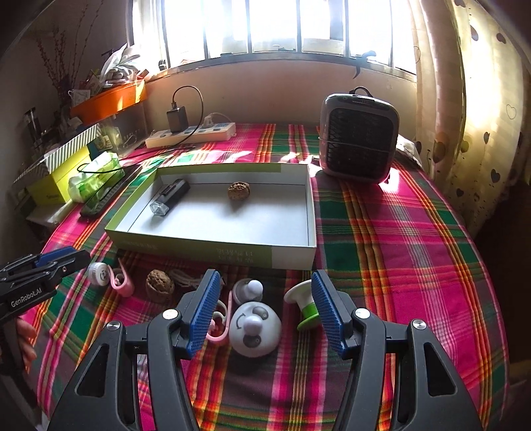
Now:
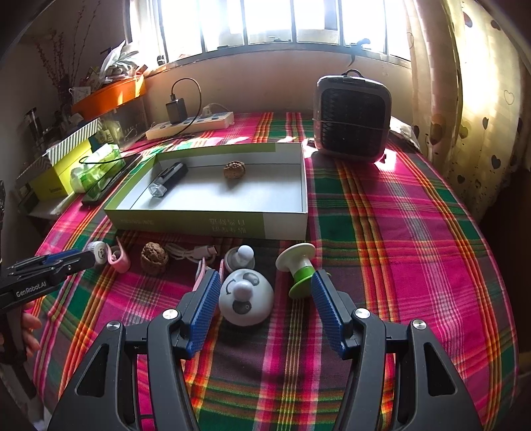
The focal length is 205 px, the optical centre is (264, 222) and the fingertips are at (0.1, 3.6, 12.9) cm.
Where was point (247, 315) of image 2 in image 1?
[257, 348]
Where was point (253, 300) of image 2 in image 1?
[263, 334]
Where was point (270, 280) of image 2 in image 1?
[278, 313]
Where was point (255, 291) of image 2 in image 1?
[264, 326]
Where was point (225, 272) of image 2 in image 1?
[234, 305]
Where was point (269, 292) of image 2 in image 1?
[277, 325]
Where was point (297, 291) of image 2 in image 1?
[304, 326]
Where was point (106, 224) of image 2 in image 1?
[106, 241]
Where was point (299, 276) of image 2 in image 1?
[308, 312]
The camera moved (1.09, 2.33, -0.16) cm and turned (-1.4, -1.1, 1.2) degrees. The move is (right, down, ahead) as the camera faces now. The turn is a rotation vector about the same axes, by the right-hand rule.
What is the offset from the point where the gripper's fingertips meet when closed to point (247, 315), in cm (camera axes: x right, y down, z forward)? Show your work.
Same point in image 1: (257, 348)
Lens distortion: too large to triangulate
Estimated depth ≈ 12.9 cm
Right of the camera ≈ -1.2 cm
Down from the camera ≈ 6.3 cm
From the fingertips = (right, down, depth) - fingertips = (-1.2, 6.3, 12.9) - (0.1, 3.6, 12.9) = (-1.3, 2.7, 0.0) cm
Between the fingers? no
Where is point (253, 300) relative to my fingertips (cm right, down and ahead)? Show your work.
Same point in image 1: (263, 334)
Lens distortion: too large to triangulate
Estimated depth ≈ 13.5 cm
Right of the camera ≈ -0.7 cm
Down from the camera ≈ 5.4 cm
From the fingertips = (right, down, depth) - fingertips = (-0.7, 5.4, 13.5) - (0.1, 3.6, 12.9) = (-0.8, 1.8, 0.6) cm
Between the fingers? no
